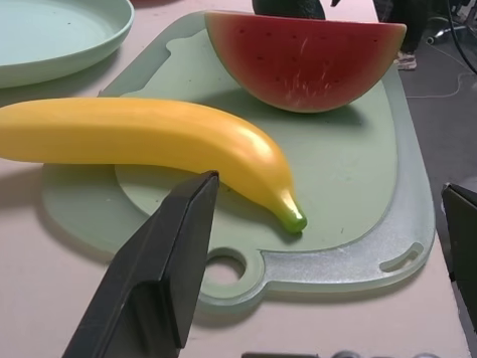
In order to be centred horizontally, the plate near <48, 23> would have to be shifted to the right.
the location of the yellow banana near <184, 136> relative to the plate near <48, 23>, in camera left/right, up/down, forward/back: 144 mm right, 101 mm down and 126 mm back
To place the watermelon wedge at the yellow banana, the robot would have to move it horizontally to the left in the image.
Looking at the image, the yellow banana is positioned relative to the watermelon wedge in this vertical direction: down.
